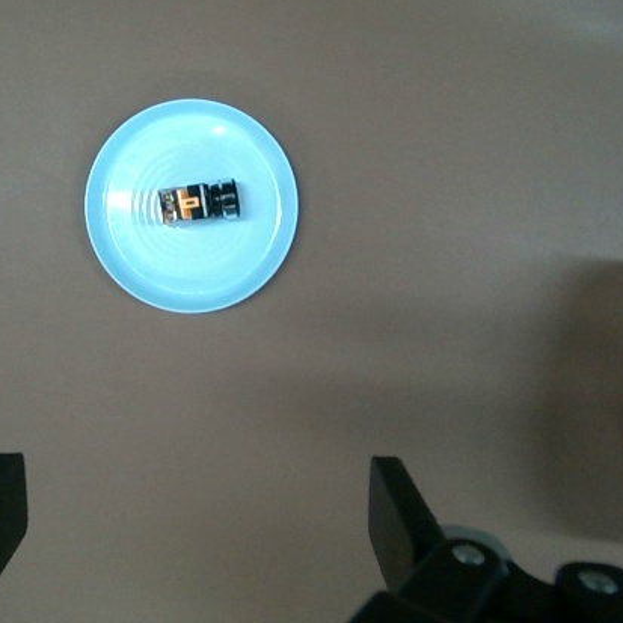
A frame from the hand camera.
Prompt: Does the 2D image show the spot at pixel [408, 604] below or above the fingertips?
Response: below

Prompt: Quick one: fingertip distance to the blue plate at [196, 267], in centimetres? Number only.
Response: 36.3

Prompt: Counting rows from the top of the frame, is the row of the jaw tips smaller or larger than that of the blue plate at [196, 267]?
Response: larger

